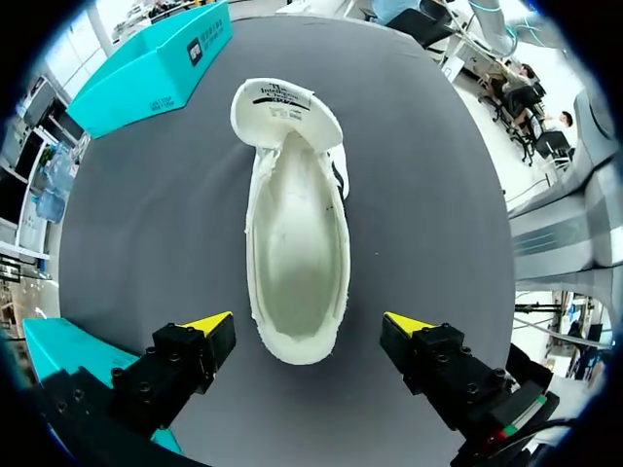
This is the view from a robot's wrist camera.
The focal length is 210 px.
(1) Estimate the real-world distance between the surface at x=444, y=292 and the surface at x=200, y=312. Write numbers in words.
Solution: Three hundred twenty-one millimetres
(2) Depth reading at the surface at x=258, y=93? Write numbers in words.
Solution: Eighty-six millimetres
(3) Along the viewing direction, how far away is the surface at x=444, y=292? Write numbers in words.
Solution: Two hundred thirty-nine millimetres
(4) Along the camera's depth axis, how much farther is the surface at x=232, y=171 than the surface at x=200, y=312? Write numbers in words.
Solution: Thirty-seven millimetres
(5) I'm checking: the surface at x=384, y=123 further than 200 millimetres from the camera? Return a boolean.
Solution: True
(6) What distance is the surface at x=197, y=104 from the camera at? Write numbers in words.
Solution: Two hundred sixty-four millimetres
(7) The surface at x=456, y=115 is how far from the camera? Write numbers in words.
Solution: Three hundred twenty-nine millimetres
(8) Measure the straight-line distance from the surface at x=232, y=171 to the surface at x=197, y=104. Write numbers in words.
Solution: One hundred seventy-nine millimetres
